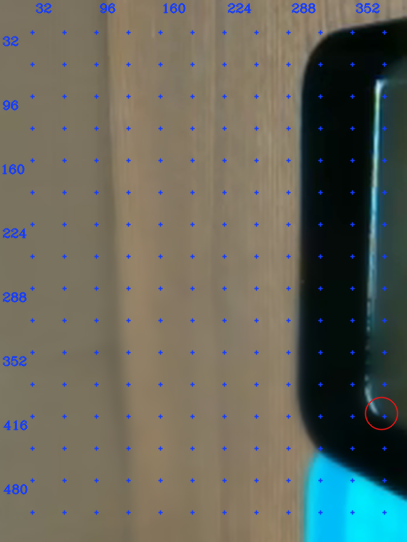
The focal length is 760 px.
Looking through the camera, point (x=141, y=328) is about 612 mm away.
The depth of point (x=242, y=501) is 500 mm.
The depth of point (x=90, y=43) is 608 mm.
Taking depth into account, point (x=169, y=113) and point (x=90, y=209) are 126 mm apart.
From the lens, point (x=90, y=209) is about 624 mm away.
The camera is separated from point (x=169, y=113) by 538 mm.
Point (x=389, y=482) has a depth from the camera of 319 mm.
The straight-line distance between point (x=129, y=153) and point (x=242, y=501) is 279 mm.
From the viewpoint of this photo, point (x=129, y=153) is 602 mm away.
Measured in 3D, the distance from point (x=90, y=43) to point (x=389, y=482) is 430 mm.
